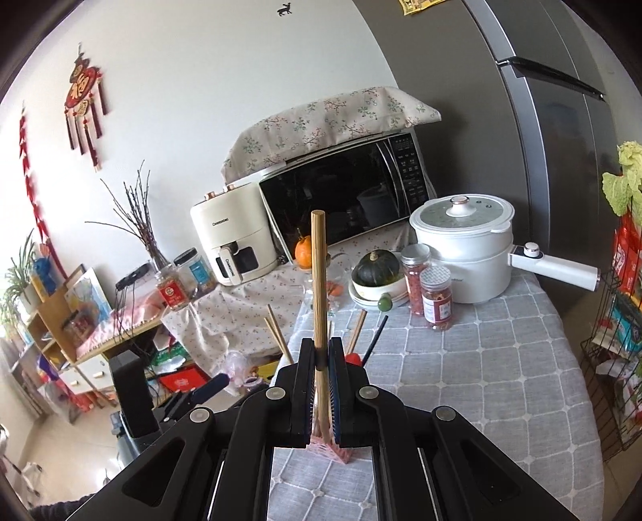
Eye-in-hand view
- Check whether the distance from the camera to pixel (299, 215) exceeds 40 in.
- nope
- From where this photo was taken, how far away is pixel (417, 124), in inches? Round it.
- Its depth is about 20 in.
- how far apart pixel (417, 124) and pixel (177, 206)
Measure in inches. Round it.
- Around 36 in, point to point.
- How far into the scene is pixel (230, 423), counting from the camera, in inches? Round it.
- Estimated at 3 in.
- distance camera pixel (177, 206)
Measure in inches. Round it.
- Roughly 34 in from the viewpoint.
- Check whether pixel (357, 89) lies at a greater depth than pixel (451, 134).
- yep
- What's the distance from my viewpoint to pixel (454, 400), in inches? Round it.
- Estimated at 12 in.
